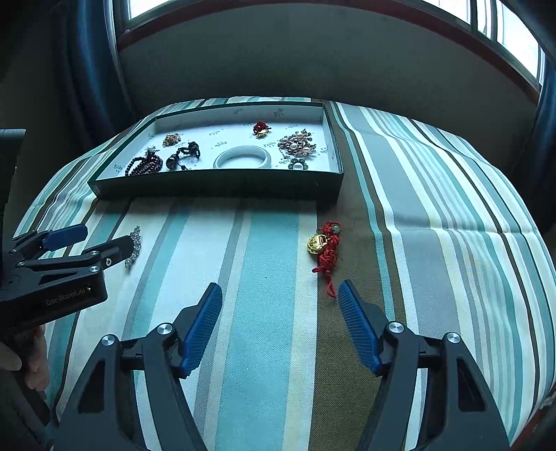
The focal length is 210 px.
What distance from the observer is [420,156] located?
272 mm

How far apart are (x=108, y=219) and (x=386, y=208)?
0.325m

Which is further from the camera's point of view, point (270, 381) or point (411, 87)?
point (411, 87)

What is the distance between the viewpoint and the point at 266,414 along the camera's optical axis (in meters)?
0.096

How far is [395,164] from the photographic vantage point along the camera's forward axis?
25.3 cm

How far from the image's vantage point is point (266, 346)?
127 mm

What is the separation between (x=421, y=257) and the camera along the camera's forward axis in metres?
0.161

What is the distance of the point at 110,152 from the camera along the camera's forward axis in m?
0.329

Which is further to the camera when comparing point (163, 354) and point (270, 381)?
point (270, 381)

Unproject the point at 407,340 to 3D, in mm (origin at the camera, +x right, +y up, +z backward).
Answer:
(49, -41, -64)

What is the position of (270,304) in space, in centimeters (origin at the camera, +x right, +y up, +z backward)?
(-0.7, -5.1, -14.5)

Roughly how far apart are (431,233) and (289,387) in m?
0.189

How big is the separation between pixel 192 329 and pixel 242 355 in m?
0.063

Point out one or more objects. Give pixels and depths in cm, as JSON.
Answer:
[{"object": "red-corded gold charm", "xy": [325, 248], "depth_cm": 16.3}]

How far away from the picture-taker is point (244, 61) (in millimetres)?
578

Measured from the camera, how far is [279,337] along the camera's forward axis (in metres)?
0.130

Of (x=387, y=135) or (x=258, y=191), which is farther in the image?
(x=387, y=135)

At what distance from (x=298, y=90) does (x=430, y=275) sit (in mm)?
757
